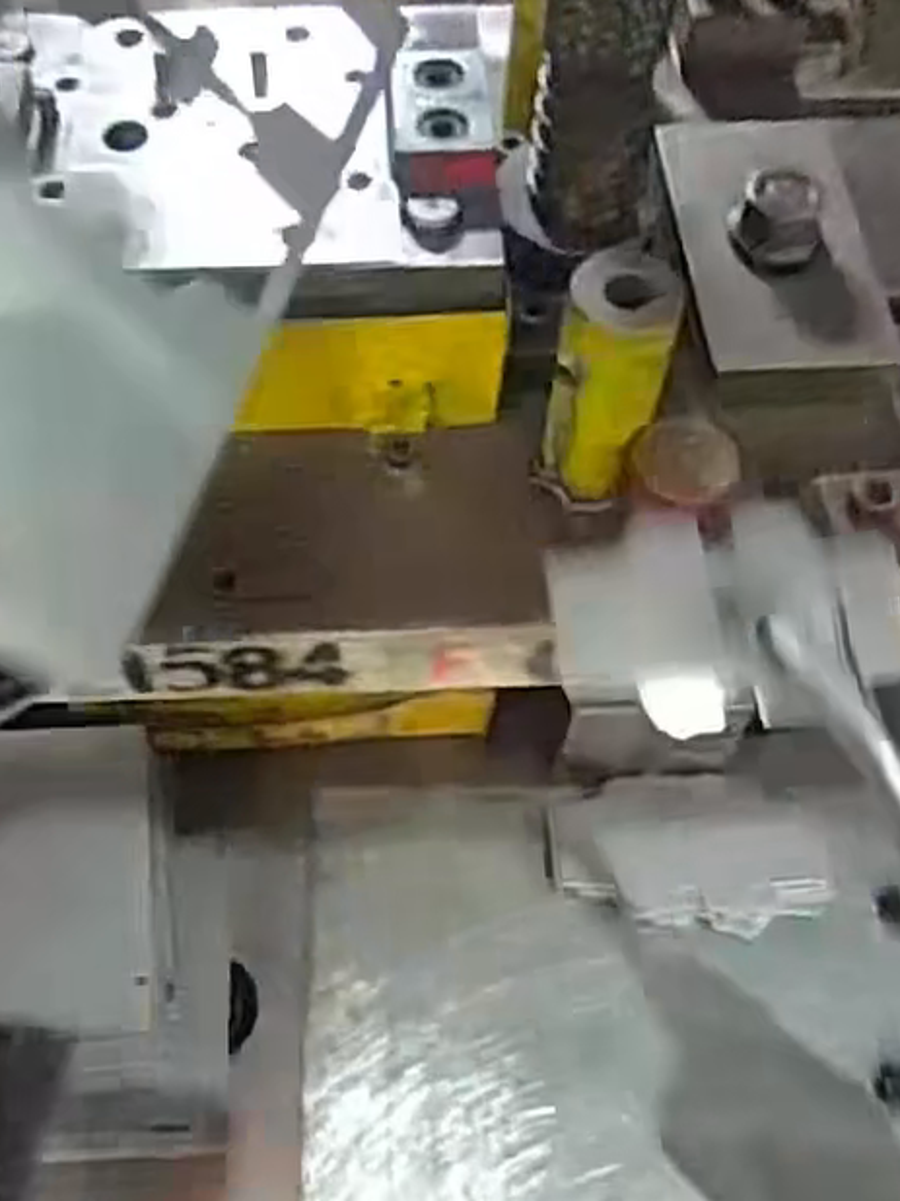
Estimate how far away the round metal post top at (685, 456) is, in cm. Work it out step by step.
Edge pixels: (629, 461), (741, 461)
Real size ~ 4.1 cm
Size in the image = 741 - 629 = 112 px
Focal length ~ 1270 px
Depth = focal length * real size / size in the image = 1270 * 4.1 / 112 = 46.5 cm
